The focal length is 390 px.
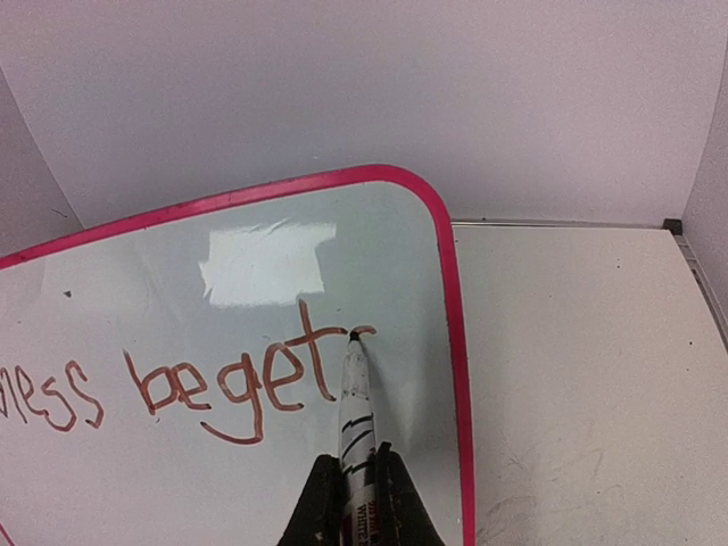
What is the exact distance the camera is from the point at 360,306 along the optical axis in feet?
0.449

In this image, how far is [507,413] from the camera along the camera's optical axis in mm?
302

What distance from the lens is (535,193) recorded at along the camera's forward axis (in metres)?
0.479

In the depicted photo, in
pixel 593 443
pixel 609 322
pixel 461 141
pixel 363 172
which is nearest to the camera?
pixel 363 172

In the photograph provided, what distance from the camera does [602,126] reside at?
0.390m

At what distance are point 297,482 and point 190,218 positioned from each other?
115 millimetres

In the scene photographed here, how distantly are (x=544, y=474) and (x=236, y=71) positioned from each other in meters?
0.558

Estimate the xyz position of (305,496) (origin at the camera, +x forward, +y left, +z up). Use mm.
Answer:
(70, 10, -45)

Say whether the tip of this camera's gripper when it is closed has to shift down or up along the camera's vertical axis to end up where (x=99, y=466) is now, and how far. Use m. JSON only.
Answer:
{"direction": "down", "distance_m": 0.048}

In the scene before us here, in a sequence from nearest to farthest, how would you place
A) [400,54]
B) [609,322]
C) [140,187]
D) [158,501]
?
[158,501] → [609,322] → [400,54] → [140,187]

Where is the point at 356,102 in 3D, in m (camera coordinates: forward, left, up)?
(0.456, -0.002, 0.212)

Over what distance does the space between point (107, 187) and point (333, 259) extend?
728 mm

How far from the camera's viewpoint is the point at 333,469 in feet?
0.268

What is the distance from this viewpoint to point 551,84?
14.79 inches

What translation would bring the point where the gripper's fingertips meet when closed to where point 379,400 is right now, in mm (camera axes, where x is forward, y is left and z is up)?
(48, -7, 3)

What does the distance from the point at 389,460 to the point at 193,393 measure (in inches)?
3.73

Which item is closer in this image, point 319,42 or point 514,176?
point 319,42

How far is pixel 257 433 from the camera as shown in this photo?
14.6 cm

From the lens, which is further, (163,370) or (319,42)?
(319,42)

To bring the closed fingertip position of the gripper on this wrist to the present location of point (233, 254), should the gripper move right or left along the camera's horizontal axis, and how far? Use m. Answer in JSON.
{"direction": "left", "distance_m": 0.046}

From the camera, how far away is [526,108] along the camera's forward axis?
0.406 meters

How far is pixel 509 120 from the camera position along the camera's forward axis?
1.385 ft

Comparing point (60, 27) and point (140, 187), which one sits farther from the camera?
point (140, 187)

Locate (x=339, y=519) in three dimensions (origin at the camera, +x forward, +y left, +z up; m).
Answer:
(0.066, 0.003, -0.048)

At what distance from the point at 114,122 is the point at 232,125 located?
24.0 cm

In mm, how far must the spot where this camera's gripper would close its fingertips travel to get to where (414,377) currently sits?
51

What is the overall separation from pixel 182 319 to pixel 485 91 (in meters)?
0.412
